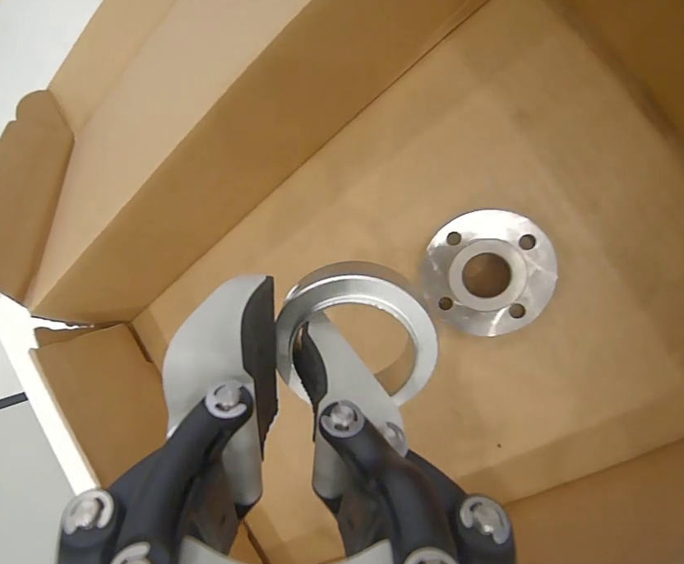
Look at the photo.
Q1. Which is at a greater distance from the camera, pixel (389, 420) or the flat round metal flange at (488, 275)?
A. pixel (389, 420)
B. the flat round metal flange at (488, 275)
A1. B

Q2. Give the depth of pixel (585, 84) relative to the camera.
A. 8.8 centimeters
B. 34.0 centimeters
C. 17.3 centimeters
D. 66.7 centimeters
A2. C

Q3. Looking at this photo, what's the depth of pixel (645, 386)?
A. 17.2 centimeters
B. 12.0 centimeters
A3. A

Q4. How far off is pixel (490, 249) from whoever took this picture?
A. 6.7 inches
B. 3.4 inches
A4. A

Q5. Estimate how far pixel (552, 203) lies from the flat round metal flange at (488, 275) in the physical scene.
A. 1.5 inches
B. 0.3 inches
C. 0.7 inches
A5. A

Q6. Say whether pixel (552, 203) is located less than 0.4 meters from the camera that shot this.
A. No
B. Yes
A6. B

